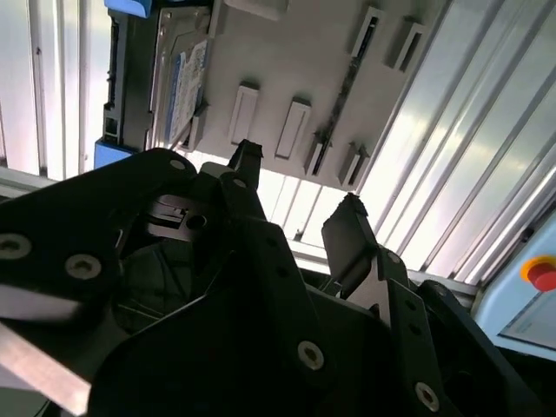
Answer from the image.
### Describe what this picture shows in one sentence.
A black robot gripper reaches over a ribbed metal work surface holding a grey plate with raised blocks and a metal device with a label beside it.

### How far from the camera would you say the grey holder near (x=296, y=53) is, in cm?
28.6 cm

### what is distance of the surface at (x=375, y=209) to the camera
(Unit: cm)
37.4 cm

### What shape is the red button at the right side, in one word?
Round

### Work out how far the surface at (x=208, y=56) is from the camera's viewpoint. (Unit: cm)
28.6 cm

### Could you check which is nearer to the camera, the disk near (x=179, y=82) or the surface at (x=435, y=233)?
the disk near (x=179, y=82)

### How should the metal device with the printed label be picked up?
Gently, by its edges

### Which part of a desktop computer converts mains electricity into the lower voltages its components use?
The power supply unit

